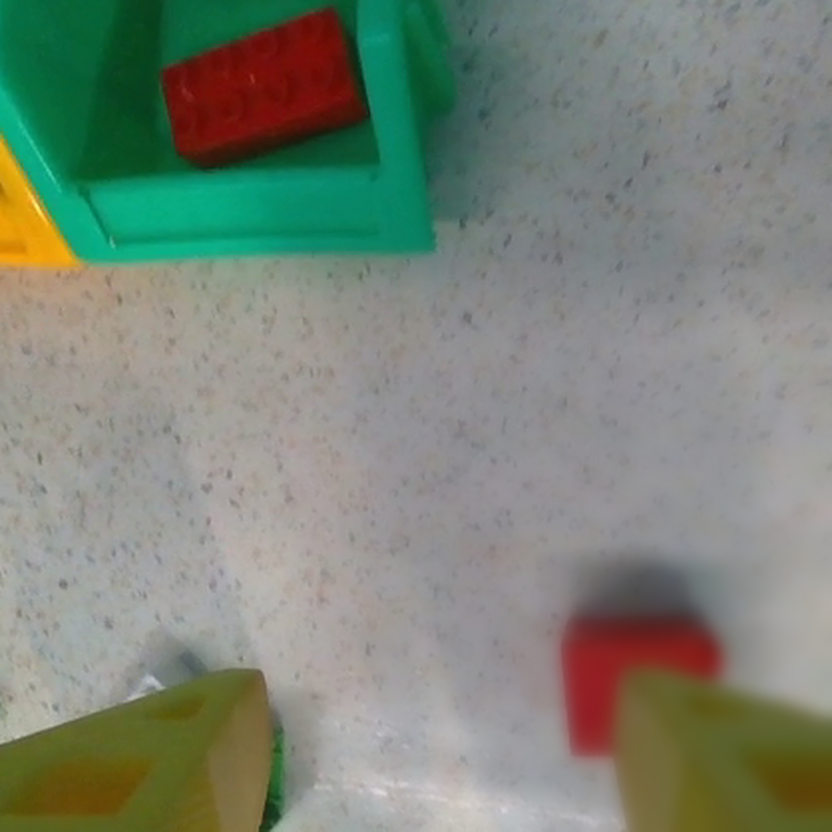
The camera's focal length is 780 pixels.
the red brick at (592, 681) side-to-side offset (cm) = right by 4
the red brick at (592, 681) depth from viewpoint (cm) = 21
